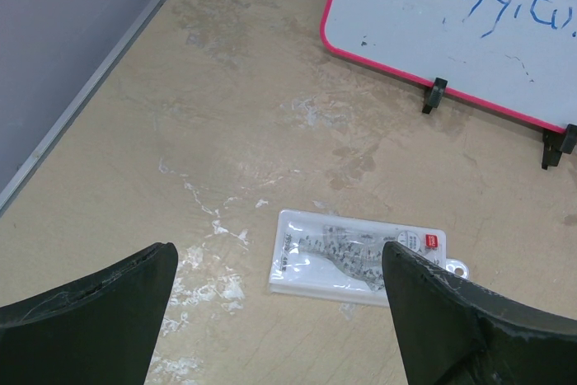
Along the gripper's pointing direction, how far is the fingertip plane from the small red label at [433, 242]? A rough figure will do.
5 in
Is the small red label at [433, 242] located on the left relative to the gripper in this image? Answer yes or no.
No
